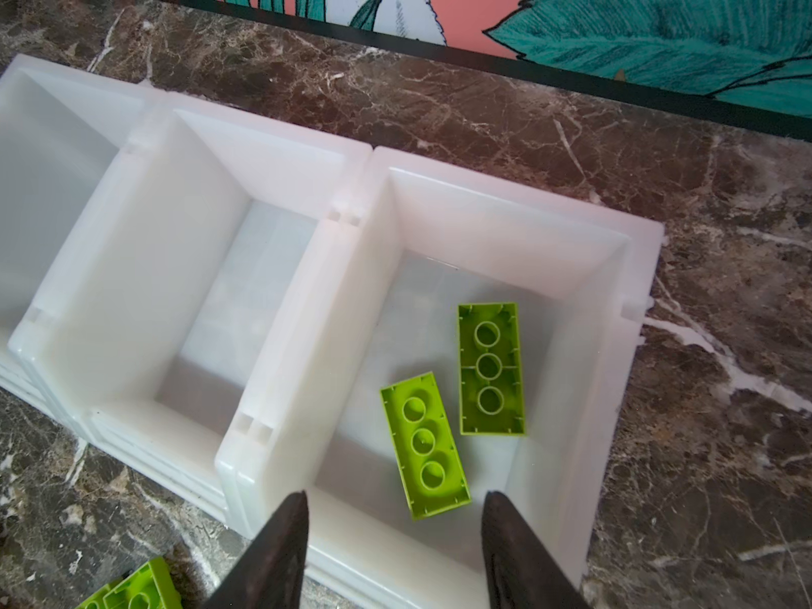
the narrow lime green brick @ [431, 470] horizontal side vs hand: right
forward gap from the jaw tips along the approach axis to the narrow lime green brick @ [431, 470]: 2.5 inches
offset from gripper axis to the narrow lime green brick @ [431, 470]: right: 0.9 inches, down: 2.3 inches
